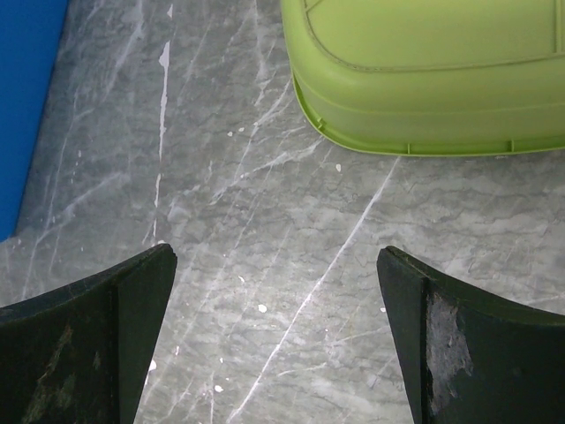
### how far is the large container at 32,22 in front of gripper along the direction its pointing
Only counting the approach direction, the large container at 32,22 is forward of the fingertip plane by 233 millimetres.

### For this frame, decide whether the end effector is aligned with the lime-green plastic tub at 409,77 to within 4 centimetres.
nope

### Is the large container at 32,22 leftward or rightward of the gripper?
With respect to the fingers, the large container at 32,22 is located on the left.

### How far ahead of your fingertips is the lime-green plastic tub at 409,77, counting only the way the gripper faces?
In the pointing direction, the distance still to close between the jaws and the lime-green plastic tub at 409,77 is 64 millimetres.

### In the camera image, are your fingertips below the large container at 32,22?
Yep.

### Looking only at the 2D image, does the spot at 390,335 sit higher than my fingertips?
Nope.

